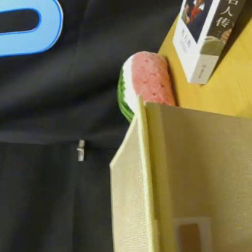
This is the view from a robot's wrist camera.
Comparing how far the spot at pixel (218,191) and the spot at pixel (236,138) are from the camera, the farther is the spot at pixel (236,138).
Comparing how far the spot at pixel (32,223) and the beige box lid at pixel (221,214) are from the camera, the farther is the spot at pixel (32,223).
Comparing how far the spot at pixel (245,50) and the spot at pixel (69,18) are from the camera, the farther is the spot at pixel (69,18).
Comparing how far the spot at pixel (20,76) and the spot at pixel (245,83) are from the camera, the farther is the spot at pixel (20,76).
